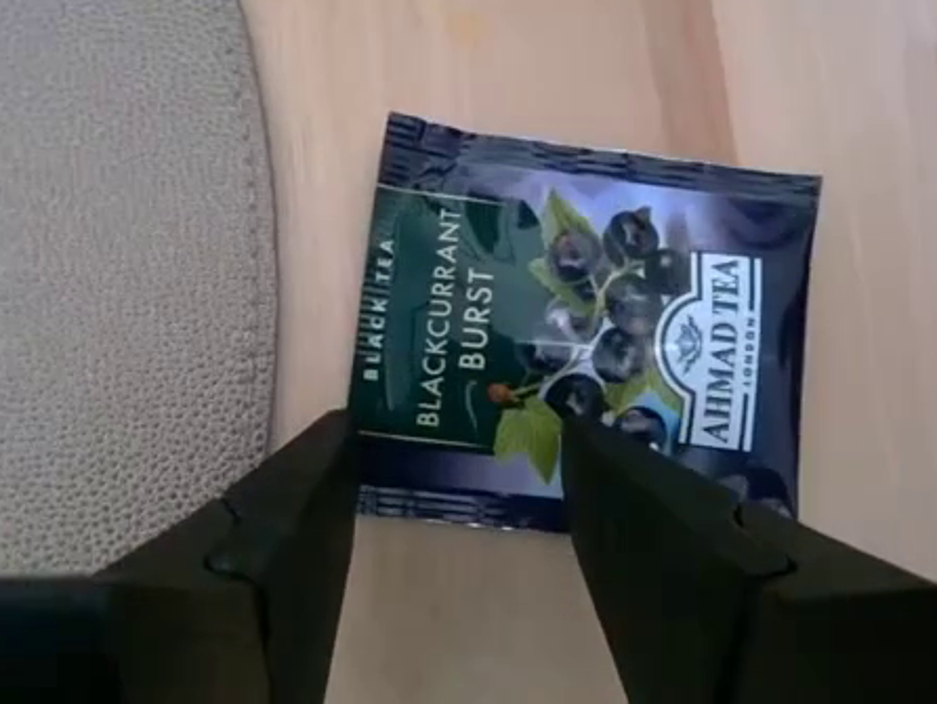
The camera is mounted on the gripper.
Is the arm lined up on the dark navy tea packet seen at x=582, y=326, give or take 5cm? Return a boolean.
true
